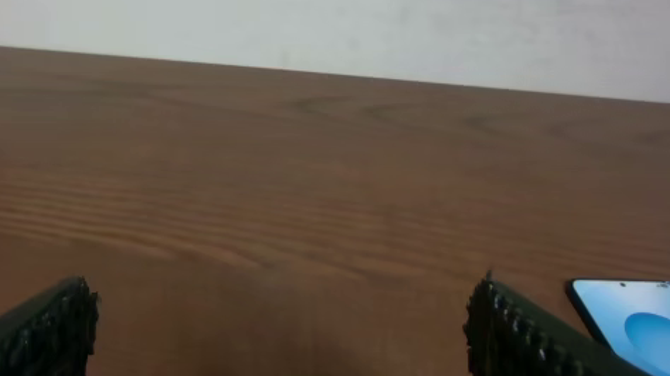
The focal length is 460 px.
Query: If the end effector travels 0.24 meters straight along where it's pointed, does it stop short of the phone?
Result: no
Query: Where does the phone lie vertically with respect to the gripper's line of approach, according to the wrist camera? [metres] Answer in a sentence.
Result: Measured in the wrist cam image, the phone's vertical distance from the end effector's aim line is 0.155 meters down.
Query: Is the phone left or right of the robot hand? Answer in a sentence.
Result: Measured against the claw, the phone lies right.
